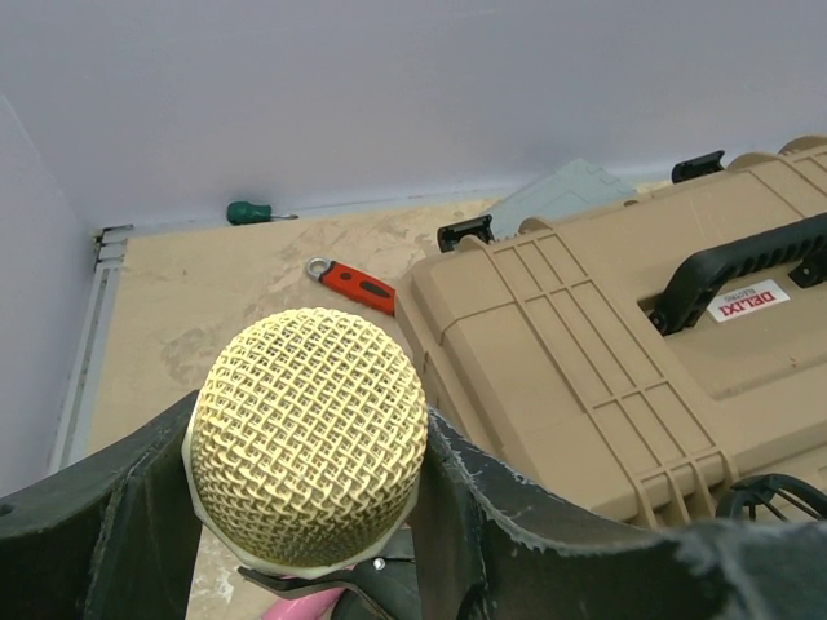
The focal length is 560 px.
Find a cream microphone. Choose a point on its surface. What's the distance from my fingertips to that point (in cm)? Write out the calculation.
Where the fingertips would meet: pixel (310, 406), depth ≈ 14.8 cm
Cream microphone: pixel (306, 426), depth ≈ 10.9 cm
Forward = object depth − fingertip depth = 10.9 − 14.8 = -3.9 cm
Right of the fingertips ≈ 0.1 cm
Down from the fingertips ≈ -0.2 cm
Total distance = √(forward² + right² + down²) = √((-3.9)² + 0.1² + (-0.2)²) = 3.9 cm
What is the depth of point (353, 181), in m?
0.747
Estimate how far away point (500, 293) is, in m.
0.383
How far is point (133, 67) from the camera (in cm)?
59.8
